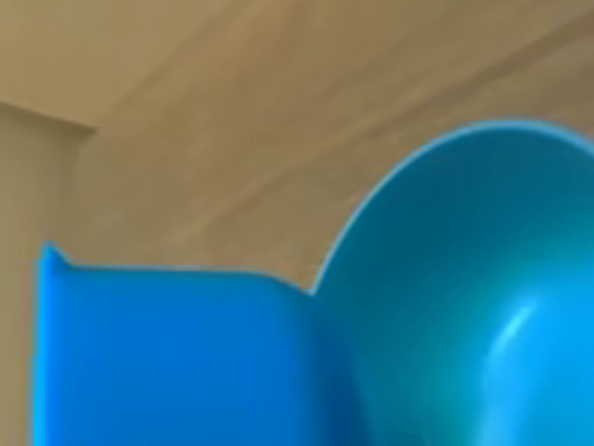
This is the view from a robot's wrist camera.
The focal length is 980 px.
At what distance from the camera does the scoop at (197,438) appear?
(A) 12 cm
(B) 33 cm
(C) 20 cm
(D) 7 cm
A
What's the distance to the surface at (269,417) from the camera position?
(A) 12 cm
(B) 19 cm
A
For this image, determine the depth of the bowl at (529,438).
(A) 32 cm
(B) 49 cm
A
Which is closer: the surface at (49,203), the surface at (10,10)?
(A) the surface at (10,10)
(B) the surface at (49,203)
A
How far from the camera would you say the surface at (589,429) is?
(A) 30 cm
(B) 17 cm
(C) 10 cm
A
